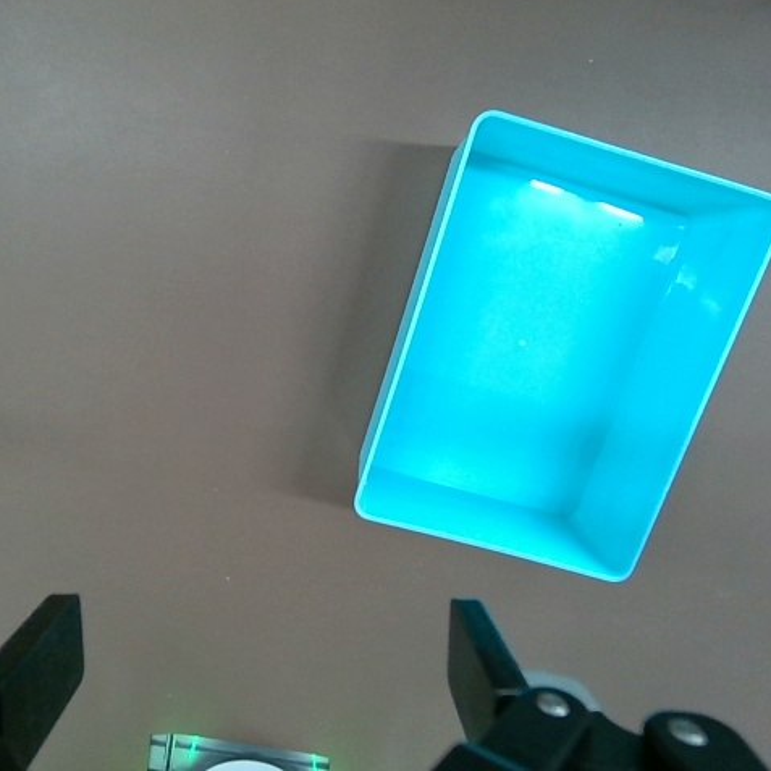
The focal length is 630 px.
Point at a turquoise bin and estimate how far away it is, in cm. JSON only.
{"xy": [590, 270], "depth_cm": 55.5}
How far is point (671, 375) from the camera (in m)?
0.511
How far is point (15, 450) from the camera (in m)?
0.598
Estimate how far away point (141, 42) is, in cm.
51.7
